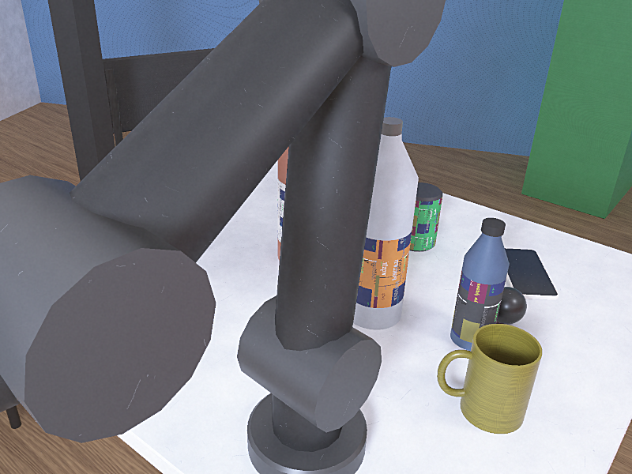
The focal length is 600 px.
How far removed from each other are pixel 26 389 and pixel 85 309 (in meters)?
0.042

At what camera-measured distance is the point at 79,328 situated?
0.883 ft

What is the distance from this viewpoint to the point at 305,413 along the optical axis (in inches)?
23.35

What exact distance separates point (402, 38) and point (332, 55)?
0.080 meters

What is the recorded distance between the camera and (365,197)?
53.8 centimetres

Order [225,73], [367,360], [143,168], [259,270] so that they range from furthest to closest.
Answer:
[259,270] > [367,360] > [225,73] > [143,168]

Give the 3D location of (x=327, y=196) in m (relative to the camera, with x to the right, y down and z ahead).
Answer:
(0.010, -0.035, 0.521)

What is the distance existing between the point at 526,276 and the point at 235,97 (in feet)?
2.607

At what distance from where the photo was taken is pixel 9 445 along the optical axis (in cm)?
165.3

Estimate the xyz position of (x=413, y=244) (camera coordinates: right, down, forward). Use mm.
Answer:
(178, 14, 1094)

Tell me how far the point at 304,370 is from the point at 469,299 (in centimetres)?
33.5

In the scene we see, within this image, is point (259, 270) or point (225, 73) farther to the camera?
point (259, 270)

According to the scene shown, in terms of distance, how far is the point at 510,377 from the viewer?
0.687 m

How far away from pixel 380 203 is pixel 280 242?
29.0cm

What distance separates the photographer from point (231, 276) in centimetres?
101.6

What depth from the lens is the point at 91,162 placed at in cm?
174.5

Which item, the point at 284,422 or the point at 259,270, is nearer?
the point at 284,422

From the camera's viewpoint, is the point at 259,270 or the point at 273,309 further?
the point at 259,270

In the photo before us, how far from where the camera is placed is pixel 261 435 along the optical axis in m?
0.674

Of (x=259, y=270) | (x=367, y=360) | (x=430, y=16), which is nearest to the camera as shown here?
(x=430, y=16)

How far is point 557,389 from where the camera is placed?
803 mm

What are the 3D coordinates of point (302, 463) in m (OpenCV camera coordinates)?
(-0.015, 0.243, 0.643)

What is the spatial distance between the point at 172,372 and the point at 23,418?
167.2cm
